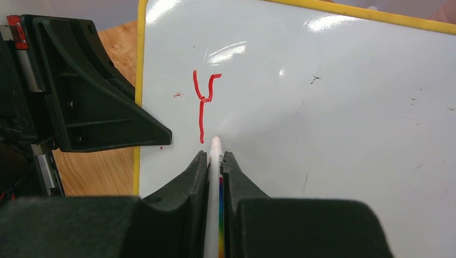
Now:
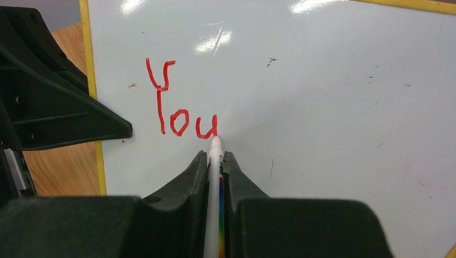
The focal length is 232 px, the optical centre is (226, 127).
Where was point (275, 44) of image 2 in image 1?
[321, 63]
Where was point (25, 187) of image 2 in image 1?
[54, 186]
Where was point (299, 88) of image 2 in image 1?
[340, 107]
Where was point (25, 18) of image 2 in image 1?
[84, 29]
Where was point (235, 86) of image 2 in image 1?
[277, 101]
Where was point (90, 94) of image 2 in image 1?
[135, 102]
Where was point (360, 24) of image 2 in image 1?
[406, 48]
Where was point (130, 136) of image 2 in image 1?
[170, 143]
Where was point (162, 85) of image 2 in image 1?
[205, 96]
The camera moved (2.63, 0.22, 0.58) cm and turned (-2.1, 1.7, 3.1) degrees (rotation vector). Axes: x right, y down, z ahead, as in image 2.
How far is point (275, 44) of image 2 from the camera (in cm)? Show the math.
Match in image 1: (321, 63)
Lens distortion: small
With the camera's turn undone = (321, 63) rotated by (2.1, -1.7, -3.1) degrees = (310, 50)
Parallax in x = 310 - 275 = 35 px
Pixels from centre = 310 - 226 = 84 px
Depth = (focal length * move right - pixels from centre * move ahead) / parallax = (232 * 2.63 - 84 * 0.58) / 35 = (610.16 - 48.72) / 35 = 561.44 / 35 = 16.0 cm
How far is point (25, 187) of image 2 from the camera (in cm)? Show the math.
Match in image 1: (54, 186)
Lens distortion: small
With the camera's turn undone = (54, 186) rotated by (2.1, -1.7, -3.1) degrees = (48, 188)
Parallax in x = 48 - 25 = 23 px
Pixels from centre = 48 - 226 = -178 px
Depth = (focal length * move right - pixels from centre * move ahead) / parallax = (232 * 2.63 - (-178) * 0.58) / 23 = (610.16 - (-103.24)) / 23 = 713.4 / 23 = 31.0 cm
